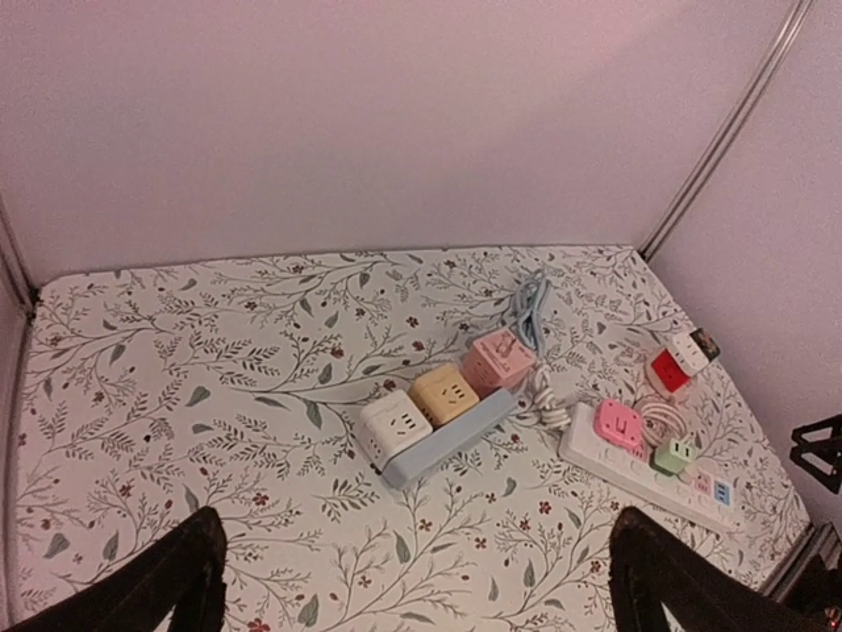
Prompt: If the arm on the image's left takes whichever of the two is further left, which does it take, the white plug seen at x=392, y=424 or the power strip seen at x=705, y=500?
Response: the white plug

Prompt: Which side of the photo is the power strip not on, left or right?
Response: left

